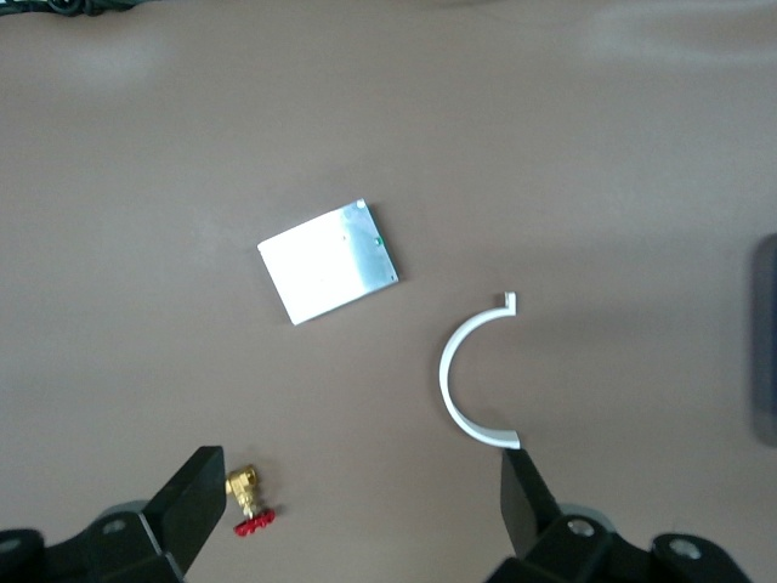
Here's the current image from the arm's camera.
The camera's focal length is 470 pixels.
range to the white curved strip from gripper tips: 17 in
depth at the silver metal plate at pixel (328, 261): 21 in
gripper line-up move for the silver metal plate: 2 in left; 3 in up
